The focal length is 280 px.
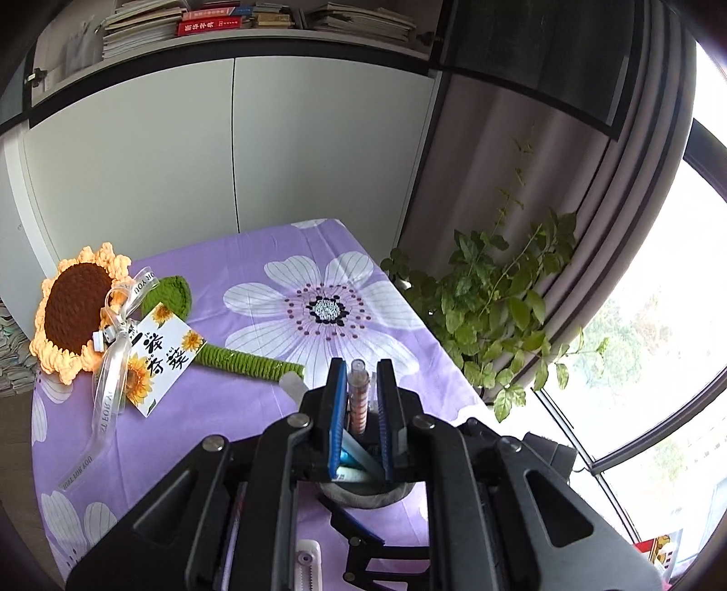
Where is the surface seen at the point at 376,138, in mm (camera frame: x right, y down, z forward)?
(32, -419, 654)

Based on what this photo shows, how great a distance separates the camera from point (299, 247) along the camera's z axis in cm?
43.5

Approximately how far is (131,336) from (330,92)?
603mm

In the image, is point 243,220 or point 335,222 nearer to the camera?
point 335,222

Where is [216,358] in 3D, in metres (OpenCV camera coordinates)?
(-0.151, 0.063, 0.252)

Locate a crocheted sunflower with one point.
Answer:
[77, 309]

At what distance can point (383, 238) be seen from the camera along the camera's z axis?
0.951 meters

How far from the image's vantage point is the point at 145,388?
20.2 cm

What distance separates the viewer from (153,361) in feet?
0.729

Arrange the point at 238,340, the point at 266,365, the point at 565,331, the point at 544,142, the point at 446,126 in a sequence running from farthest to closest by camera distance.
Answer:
the point at 446,126, the point at 565,331, the point at 544,142, the point at 238,340, the point at 266,365

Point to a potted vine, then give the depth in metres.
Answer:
(495, 296), 0.541 metres

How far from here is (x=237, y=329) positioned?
30.7cm

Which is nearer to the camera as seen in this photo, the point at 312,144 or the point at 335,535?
the point at 335,535

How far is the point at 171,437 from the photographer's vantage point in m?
0.200

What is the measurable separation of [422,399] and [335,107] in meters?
0.620

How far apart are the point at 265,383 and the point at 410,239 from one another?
828 millimetres

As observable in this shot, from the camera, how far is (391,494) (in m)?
0.133

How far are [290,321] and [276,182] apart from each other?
432 mm

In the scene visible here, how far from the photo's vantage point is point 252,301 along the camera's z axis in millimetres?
342
